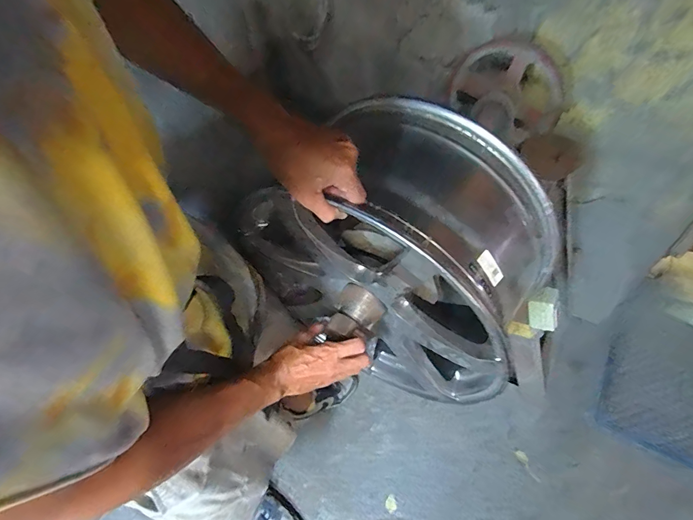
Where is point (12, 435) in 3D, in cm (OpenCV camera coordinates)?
(-17.0, 9.0, 20.1)

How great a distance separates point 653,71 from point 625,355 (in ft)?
2.752

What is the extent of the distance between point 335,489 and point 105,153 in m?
1.123

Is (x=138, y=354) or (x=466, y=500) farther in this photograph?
(x=466, y=500)

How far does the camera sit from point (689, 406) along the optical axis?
3.691 feet

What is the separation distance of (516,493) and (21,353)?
123.0cm

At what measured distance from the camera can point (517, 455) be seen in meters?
1.101

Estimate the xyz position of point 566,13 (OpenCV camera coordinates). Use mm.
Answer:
(527, -585, 951)

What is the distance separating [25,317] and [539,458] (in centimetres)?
128.0

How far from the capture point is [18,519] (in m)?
0.267

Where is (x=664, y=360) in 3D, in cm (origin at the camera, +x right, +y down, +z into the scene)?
(103.0, 32.6, 122.5)

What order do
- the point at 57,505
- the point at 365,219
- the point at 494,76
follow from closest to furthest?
1. the point at 57,505
2. the point at 365,219
3. the point at 494,76

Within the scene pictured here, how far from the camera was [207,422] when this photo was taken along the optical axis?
1.279 feet

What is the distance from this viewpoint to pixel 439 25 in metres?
1.211

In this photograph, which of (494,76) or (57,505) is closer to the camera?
(57,505)

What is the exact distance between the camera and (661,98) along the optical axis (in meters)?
1.025

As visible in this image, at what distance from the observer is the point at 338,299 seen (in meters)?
0.682

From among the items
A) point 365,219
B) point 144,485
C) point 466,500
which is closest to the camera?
point 144,485

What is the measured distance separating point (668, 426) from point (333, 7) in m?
1.526

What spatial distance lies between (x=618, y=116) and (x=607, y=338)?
2.276 feet

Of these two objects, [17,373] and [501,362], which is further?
[501,362]

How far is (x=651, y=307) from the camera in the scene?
1335 millimetres

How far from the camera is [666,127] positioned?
3.458 feet
